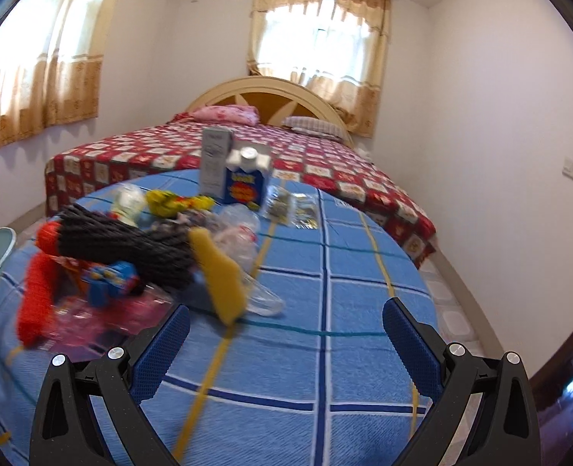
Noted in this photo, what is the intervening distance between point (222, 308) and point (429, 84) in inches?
114.30

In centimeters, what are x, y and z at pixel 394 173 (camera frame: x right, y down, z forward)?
(126.8, -70.7, 251.9)

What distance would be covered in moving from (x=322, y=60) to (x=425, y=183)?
5.604 ft

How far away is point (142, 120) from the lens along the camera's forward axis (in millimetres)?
2303

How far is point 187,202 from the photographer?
1.093 ft

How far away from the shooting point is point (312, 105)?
7.498 ft

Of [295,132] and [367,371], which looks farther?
[295,132]

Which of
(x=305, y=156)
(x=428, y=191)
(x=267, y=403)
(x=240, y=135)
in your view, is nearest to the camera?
(x=267, y=403)

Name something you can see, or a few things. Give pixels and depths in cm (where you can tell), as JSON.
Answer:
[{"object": "red-quilted bed", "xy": [326, 164]}, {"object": "yellow sponge", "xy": [220, 276], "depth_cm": 18.3}, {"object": "grey box", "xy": [215, 164], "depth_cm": 40.5}, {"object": "blue carton", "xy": [247, 184], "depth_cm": 40.2}]

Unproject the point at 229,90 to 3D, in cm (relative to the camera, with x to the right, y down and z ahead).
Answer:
(-63.2, -160.1, 225.1)

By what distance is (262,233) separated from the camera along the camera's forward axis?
13.42 inches

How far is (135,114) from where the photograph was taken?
6.949 ft

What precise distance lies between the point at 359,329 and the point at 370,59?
2.801 meters

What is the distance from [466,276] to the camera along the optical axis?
1262 millimetres

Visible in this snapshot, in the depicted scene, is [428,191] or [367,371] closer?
[367,371]

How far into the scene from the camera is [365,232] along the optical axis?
38.6cm

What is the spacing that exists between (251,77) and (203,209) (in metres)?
2.503

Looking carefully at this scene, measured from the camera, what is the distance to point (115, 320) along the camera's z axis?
0.125m
